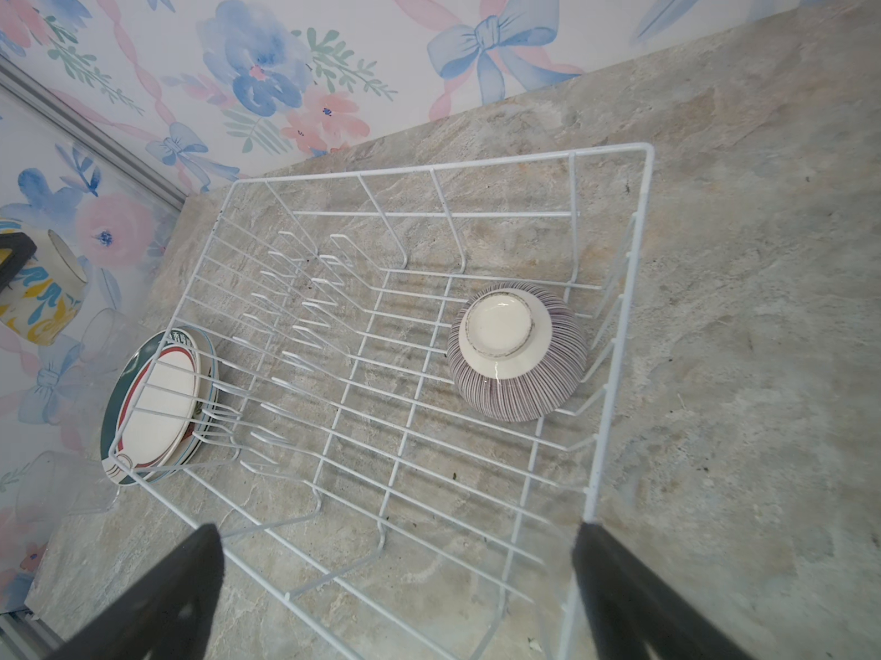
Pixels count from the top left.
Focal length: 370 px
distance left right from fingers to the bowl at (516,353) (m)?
Seen from the wrist camera, the bowl at (516,353) is offset from the fingertips by 0.087 m to the right.
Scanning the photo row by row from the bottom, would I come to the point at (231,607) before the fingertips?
Yes.
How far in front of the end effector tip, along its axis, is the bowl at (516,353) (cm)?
Ignoring sideways offset, the bowl at (516,353) is ahead of the fingertips along the gripper's pointing direction by 16.9 cm.
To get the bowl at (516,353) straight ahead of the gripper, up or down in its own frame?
In the gripper's frame, pointing straight at the bowl at (516,353) requires the gripper to move down.
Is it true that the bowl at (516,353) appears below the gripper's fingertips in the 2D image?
No.
